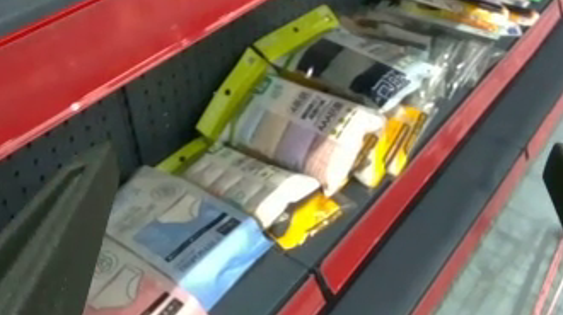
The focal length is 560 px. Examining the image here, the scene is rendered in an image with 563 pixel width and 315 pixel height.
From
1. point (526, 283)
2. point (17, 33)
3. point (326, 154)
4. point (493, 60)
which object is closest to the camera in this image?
point (17, 33)

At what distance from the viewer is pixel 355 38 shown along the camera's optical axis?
0.84 m

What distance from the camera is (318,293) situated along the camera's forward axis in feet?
2.13

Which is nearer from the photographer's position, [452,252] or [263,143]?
[263,143]

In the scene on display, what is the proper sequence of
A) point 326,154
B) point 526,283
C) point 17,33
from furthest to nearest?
point 526,283 > point 326,154 > point 17,33

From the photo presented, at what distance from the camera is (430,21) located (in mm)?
1031

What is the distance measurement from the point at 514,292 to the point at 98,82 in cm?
116.5

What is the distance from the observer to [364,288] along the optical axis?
1056 millimetres

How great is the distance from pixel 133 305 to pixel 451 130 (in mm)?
523

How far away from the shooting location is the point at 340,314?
40.12 inches

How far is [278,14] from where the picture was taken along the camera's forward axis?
0.90m

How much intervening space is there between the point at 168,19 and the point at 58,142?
0.46 m

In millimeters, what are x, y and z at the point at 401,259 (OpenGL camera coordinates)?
(236, -204, -1104)

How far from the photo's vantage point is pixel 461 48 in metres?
0.93

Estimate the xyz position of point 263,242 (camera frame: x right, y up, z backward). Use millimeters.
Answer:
(-22, -100, -653)

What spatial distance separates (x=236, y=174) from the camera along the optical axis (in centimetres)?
72.4

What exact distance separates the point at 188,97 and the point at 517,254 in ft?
2.85

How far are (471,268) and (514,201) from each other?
246 millimetres

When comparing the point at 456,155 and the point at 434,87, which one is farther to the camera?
the point at 456,155

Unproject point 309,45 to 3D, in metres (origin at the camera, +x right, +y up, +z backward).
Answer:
(0.040, 0.164, -0.836)

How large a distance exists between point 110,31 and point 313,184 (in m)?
0.47

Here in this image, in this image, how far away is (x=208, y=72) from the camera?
843 mm

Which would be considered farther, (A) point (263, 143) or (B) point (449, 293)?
(B) point (449, 293)
